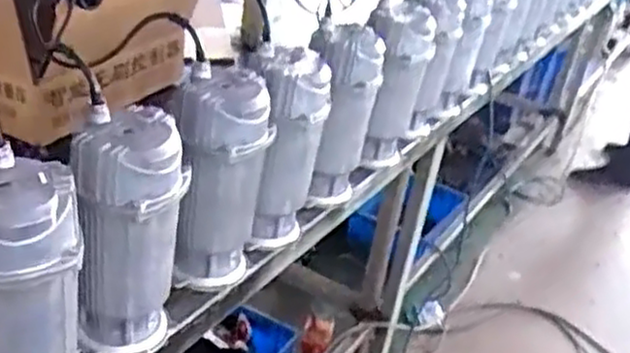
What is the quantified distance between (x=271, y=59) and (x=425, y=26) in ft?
1.389

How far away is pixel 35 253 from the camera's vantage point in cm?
67.6

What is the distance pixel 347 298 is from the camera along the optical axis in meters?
2.337

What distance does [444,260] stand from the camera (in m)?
2.474

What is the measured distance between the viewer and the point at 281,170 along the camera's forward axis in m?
1.079

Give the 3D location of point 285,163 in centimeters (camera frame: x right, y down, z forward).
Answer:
(-4.2, -1.9, 108.5)

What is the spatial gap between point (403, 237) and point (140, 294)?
43.74 inches

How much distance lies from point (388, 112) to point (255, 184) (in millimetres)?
467

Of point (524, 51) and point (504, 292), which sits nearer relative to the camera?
point (524, 51)

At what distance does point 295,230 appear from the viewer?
122.1 cm

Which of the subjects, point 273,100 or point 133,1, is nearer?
point 273,100

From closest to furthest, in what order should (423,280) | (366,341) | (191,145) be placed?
(191,145) < (366,341) < (423,280)

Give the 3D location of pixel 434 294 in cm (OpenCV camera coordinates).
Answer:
(37.5, 37.3, 239.0)

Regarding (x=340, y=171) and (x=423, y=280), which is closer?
(x=340, y=171)

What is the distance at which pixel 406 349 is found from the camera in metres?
2.150

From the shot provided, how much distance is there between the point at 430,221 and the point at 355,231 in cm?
27.8

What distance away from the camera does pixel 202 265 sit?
41.06 inches

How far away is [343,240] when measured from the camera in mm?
2569

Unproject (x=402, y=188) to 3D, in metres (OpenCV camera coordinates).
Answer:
(0.206, 0.029, 1.797)

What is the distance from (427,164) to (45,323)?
1205mm

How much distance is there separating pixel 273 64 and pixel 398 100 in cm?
41.3

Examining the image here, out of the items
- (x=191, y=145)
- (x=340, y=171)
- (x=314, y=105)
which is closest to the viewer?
(x=191, y=145)

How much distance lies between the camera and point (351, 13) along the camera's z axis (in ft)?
5.175
